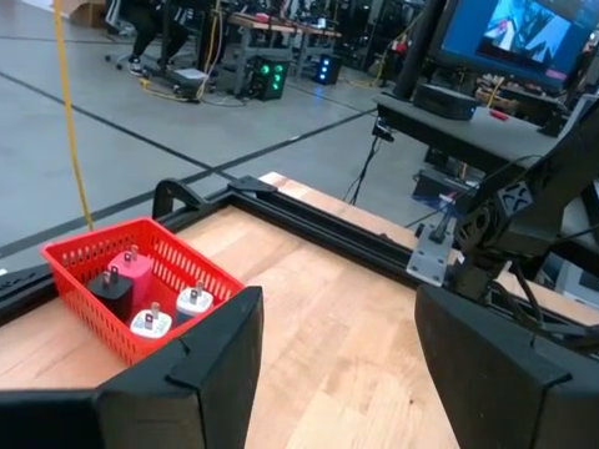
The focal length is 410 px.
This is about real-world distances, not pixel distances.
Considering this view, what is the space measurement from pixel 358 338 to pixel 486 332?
37.9 centimetres

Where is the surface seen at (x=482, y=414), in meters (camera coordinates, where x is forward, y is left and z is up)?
(0.074, -0.034, -0.035)

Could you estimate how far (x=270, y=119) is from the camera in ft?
13.732

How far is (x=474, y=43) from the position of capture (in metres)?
0.884

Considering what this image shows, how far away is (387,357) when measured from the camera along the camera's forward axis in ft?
1.391

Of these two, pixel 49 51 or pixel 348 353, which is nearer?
pixel 348 353

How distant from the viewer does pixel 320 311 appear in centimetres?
46.3

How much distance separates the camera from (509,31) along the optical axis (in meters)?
0.922

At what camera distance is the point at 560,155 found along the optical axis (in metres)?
0.408

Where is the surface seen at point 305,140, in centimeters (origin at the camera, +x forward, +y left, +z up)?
(382.9, -5.4, 79.3)

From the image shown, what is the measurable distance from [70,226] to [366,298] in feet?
5.845

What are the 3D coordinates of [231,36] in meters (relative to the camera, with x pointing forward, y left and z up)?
(4.479, 0.750, 2.075)

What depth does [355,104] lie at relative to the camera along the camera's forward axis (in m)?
5.181

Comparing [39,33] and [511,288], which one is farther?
[39,33]

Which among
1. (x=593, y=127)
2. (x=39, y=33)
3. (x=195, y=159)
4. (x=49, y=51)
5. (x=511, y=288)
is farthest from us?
(x=39, y=33)

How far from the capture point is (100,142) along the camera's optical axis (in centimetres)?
273.8

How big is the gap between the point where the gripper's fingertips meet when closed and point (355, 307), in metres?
0.389

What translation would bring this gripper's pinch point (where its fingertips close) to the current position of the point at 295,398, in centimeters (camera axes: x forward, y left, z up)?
(24.3, 1.4, -13.3)

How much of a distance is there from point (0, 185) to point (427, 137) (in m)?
2.096

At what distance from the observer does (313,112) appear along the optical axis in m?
4.782

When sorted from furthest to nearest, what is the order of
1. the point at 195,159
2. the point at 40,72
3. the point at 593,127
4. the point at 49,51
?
the point at 49,51 → the point at 40,72 → the point at 195,159 → the point at 593,127

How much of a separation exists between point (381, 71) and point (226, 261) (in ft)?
18.437

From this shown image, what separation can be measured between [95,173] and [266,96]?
2.849 metres

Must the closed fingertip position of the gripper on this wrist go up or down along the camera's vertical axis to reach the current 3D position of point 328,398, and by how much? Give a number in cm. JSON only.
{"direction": "down", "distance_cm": 13.6}

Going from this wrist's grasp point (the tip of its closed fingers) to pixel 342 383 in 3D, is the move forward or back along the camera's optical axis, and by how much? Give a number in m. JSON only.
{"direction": "forward", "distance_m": 0.270}

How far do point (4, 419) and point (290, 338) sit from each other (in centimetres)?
39.1

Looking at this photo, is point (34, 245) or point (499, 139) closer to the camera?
point (499, 139)
